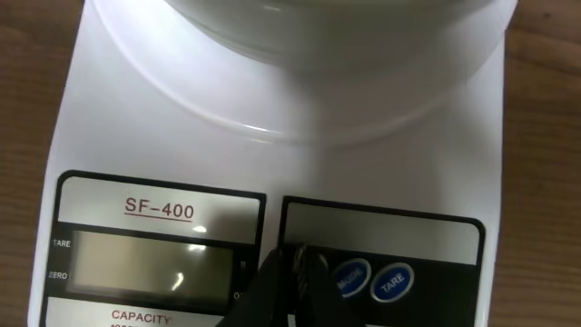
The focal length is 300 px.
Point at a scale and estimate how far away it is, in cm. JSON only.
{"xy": [221, 163], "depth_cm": 9.7}
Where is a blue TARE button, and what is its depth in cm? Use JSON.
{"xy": [392, 282], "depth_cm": 9.7}
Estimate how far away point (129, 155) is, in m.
0.096
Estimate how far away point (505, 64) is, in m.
0.128
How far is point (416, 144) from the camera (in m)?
0.100
